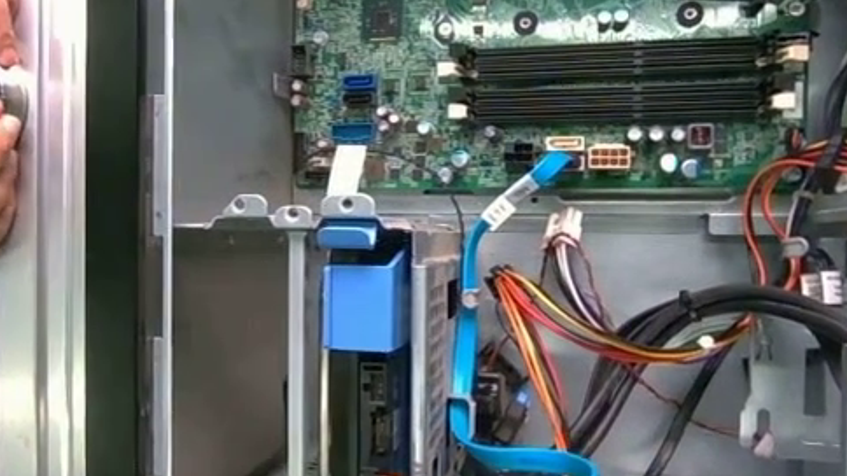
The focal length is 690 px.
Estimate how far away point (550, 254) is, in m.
0.341
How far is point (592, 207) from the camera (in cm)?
34.3
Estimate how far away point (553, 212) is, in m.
0.348
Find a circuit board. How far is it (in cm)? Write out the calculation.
Pixel: (482, 25)
Endpoints: (296, 4), (809, 4)
Span in pixels = 809 - 296 = 513 px
Actual span ≈ 24.6 cm
Distance from the camera = focal length * actual span / span in pixels = 690 * 24.6 / 513 = 33.1 cm
